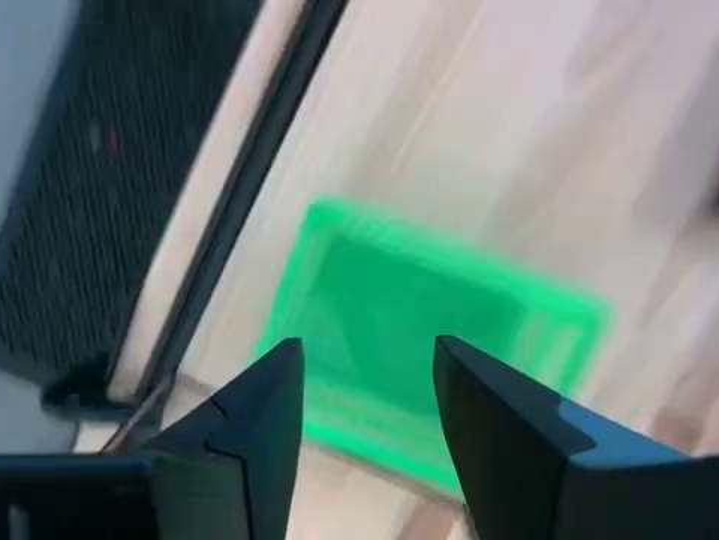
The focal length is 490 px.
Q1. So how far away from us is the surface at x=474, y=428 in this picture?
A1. Approximately 0.085 meters

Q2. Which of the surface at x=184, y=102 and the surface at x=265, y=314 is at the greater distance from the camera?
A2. The surface at x=184, y=102

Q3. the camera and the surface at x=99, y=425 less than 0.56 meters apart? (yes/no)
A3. Yes

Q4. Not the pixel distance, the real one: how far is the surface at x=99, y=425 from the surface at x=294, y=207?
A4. Approximately 0.186 meters

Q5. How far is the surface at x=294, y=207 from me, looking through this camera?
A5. Approximately 0.281 meters

